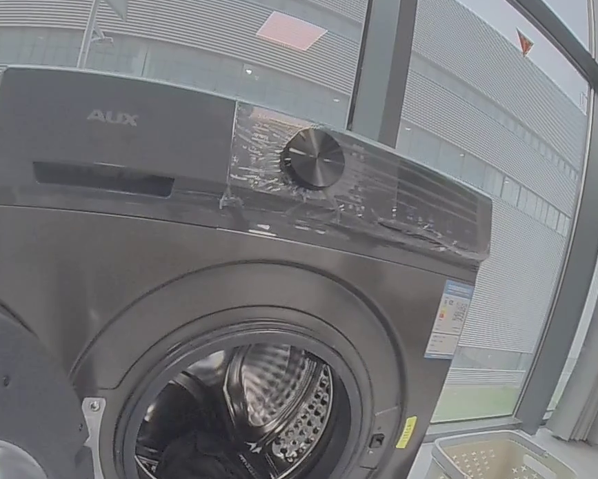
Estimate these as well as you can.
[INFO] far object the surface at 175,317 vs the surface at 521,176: the surface at 521,176
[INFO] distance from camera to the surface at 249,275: 0.356 metres
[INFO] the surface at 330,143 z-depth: 0.367 metres
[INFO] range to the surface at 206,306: 0.342 metres
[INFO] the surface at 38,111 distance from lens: 0.257 metres
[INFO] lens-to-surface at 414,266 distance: 0.433 metres
